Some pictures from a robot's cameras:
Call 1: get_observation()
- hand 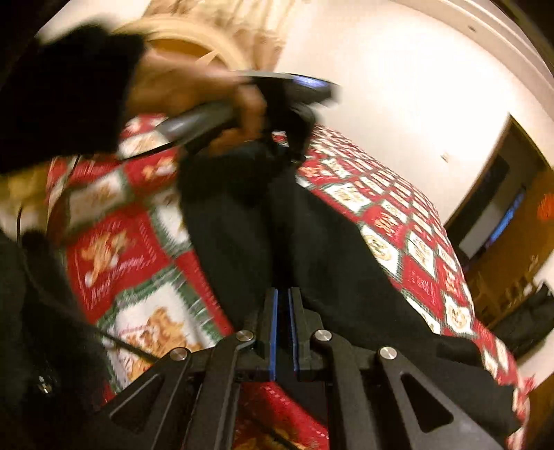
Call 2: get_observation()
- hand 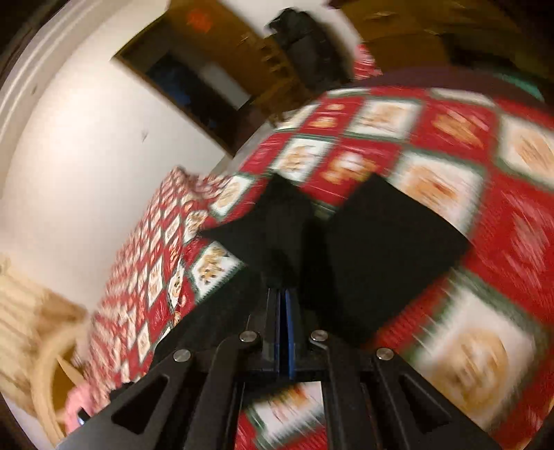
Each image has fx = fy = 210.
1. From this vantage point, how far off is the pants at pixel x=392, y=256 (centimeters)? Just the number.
13.2
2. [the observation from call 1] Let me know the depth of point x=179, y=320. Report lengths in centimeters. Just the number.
11.4
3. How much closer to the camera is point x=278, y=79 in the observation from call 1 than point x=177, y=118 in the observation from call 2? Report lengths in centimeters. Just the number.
169.9
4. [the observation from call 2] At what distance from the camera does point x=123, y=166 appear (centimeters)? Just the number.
170.3
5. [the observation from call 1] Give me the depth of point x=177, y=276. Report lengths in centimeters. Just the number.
13.5
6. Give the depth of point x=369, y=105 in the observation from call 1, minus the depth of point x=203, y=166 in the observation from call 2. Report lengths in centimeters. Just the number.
-43.1
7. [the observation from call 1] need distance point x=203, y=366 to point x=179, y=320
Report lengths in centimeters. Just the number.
6.1
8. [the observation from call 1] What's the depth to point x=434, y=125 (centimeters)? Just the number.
152.1
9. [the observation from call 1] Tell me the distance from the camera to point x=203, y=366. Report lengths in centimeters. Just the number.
6.4
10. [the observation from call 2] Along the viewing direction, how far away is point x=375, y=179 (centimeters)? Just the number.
17.5
